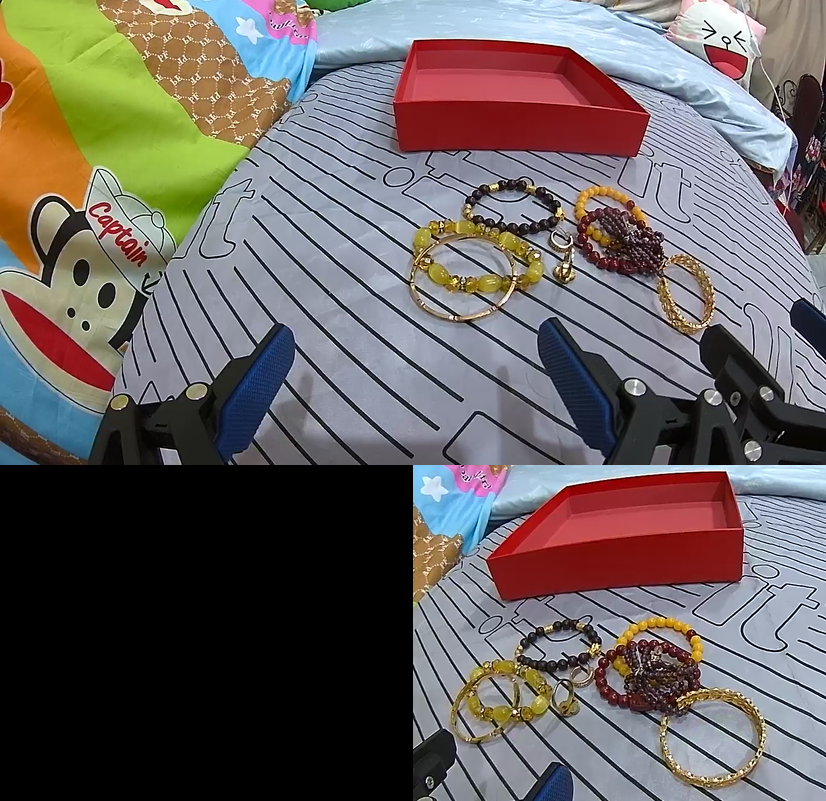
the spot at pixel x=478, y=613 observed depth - 13.5 inches
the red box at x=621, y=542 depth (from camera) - 11.2 inches
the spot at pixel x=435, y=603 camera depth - 15.5 inches
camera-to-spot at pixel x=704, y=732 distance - 7.2 inches
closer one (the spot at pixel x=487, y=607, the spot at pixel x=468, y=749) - The spot at pixel x=468, y=749
